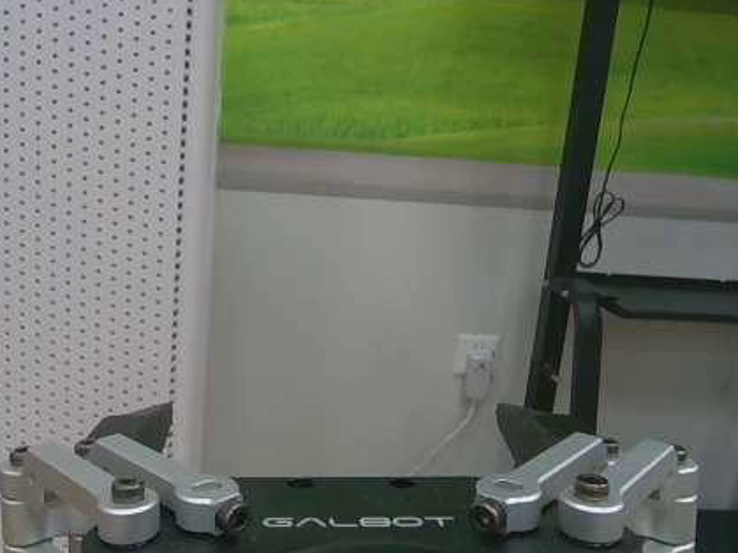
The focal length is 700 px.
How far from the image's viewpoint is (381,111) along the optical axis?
1.278m

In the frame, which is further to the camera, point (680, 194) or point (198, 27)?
point (680, 194)

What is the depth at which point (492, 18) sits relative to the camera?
4.154 feet

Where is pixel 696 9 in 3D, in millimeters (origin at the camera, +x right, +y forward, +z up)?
(598, 1314, 491)

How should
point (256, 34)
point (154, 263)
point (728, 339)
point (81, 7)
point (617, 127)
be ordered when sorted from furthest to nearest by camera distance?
point (728, 339), point (617, 127), point (256, 34), point (154, 263), point (81, 7)

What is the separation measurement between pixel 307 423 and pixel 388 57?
73.0 cm

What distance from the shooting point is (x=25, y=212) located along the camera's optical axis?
73.0cm

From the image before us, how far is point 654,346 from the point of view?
1469mm

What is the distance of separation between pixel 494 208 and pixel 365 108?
0.313 metres

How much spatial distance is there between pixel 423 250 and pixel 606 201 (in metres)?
0.368

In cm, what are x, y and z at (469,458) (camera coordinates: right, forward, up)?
(20.5, 147.5, -37.8)

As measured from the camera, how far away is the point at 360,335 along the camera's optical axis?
1.378 meters

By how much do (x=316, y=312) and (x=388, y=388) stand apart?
0.217 m

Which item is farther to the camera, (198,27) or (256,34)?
(256,34)

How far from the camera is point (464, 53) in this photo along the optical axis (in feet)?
4.179

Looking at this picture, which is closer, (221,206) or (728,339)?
(221,206)

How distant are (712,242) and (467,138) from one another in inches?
21.32

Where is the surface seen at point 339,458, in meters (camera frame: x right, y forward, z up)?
(-0.064, 1.436, -0.375)

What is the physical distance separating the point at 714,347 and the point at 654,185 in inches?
14.61

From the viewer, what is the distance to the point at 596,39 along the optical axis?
1.166m

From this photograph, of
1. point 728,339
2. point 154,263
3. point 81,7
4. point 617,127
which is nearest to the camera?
point 81,7

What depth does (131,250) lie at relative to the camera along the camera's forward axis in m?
0.760

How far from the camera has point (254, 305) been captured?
1333mm
